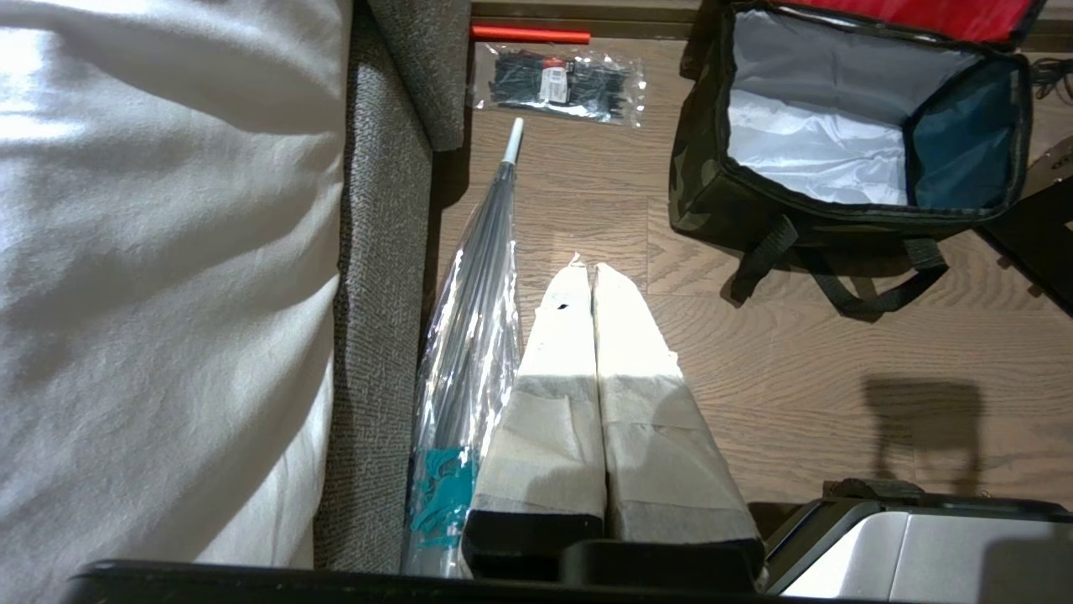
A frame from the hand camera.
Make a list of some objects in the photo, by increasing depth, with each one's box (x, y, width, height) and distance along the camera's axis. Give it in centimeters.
white bed sheet: [0, 0, 350, 602]; 19.2 cm
clear plastic umbrella: [402, 118, 121, 459]; 62.1 cm
camouflage cooler bag: [669, 0, 372, 314]; 72.0 cm
black cable: [1030, 58, 43, 47]; 72.4 cm
black cable tie pack: [470, 43, 176, 84]; 74.5 cm
red stick: [471, 24, 119, 20]; 75.3 cm

